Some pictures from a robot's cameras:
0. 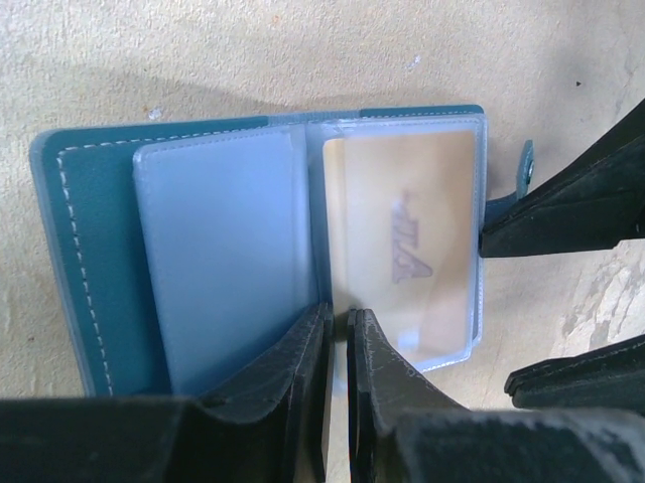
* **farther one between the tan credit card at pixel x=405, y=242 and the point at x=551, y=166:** The point at x=551, y=166.
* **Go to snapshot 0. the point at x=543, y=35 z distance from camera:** 18.6 cm.
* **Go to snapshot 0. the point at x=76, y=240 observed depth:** 10.2 cm.
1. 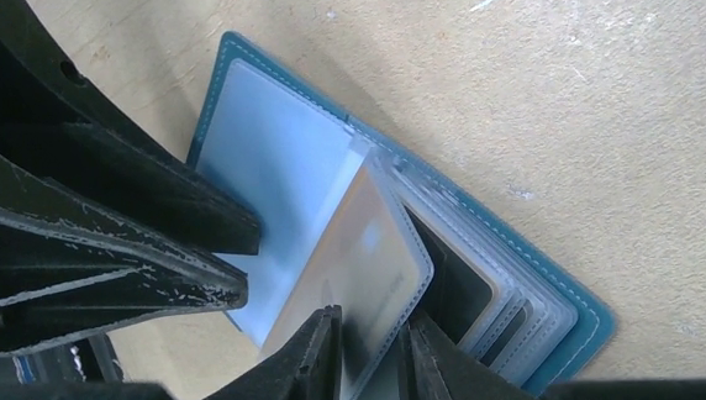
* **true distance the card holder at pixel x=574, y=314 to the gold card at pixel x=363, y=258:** 6.1 cm.
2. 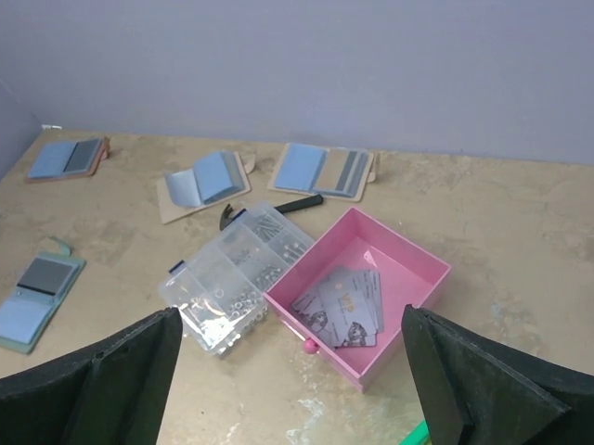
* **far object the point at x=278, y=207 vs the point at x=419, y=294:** The point at x=278, y=207.
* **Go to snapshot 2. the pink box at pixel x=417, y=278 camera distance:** 53.3 cm.
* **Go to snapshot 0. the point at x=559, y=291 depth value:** 24.1 cm.
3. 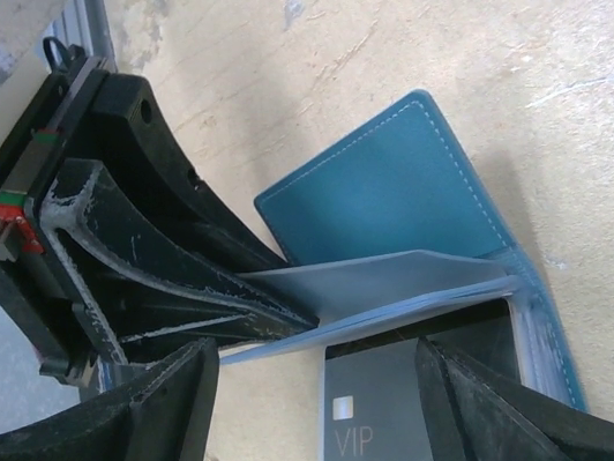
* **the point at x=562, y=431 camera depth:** 7.0 cm.
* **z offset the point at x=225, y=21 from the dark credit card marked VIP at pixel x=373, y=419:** 13.0 cm.
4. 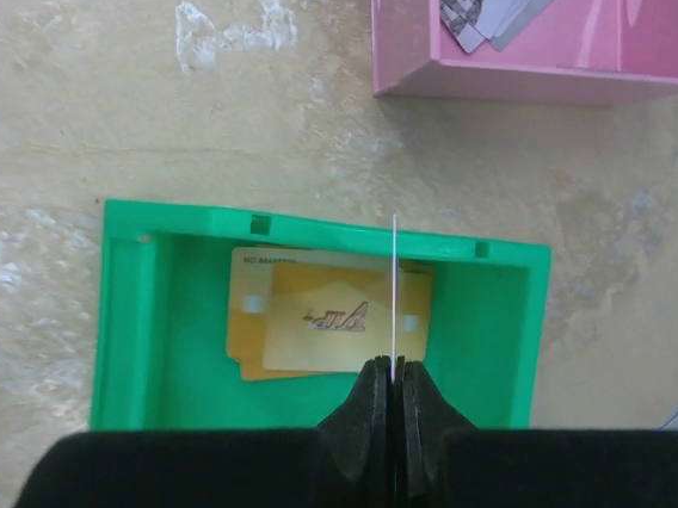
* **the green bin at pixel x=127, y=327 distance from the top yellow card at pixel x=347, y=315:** 10.4 cm.
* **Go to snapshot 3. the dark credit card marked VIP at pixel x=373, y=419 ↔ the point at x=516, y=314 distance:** 6.7 cm.
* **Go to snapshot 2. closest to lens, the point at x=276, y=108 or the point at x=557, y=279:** The point at x=557, y=279.
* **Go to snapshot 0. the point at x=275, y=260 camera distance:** 12.3 cm.
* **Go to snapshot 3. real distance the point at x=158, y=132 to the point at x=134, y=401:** 10.6 cm.
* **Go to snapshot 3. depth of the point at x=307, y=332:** 18.0 cm.
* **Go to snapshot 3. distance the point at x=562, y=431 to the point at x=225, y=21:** 30.6 cm.
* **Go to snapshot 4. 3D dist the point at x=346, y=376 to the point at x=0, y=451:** 15.9 cm.
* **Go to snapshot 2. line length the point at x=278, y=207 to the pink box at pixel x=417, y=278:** 23.7 cm.
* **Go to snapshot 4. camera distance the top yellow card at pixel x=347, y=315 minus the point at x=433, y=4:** 7.5 cm.
